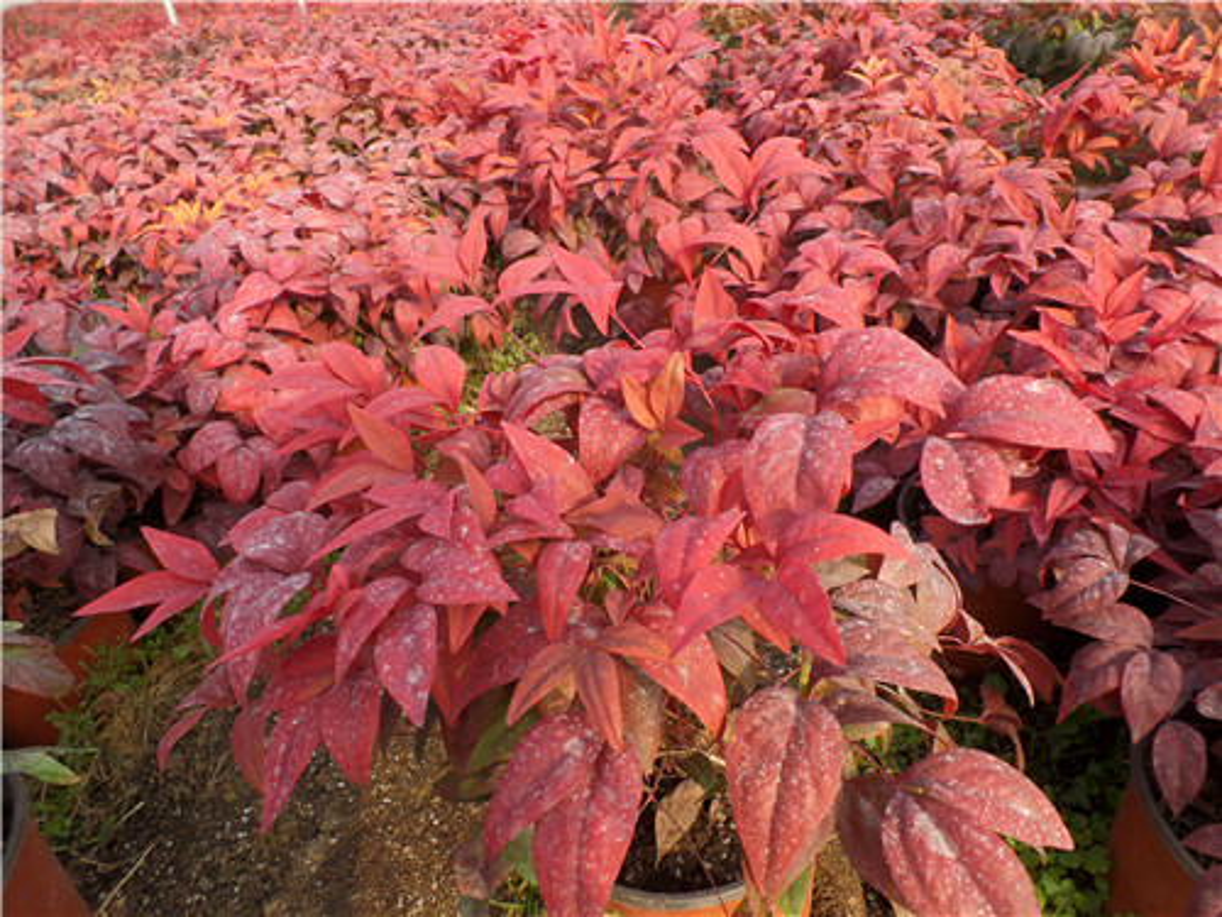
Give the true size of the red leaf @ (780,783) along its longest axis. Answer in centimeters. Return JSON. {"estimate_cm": 7.0}
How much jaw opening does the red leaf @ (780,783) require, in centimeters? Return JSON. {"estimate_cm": 3.8}
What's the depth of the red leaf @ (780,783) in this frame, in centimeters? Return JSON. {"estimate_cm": 31.0}
